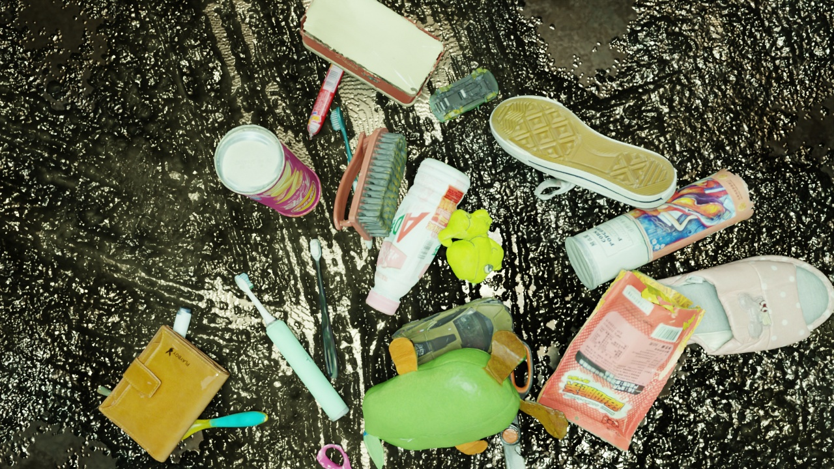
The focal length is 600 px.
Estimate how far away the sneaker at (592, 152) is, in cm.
74.0
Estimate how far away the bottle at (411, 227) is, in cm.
74.8
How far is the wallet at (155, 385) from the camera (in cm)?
73.9
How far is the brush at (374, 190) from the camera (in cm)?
74.3
